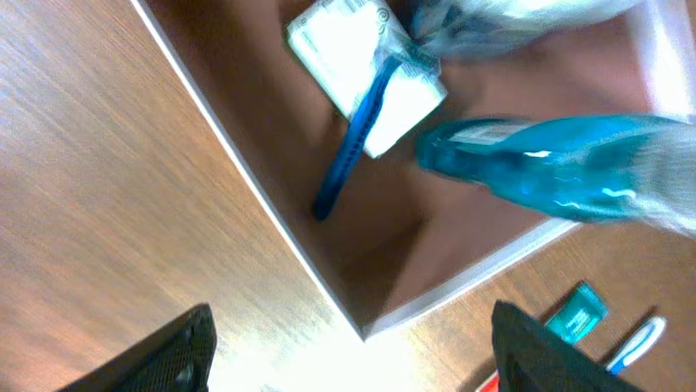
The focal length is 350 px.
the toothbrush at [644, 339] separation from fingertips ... 13.3 inches
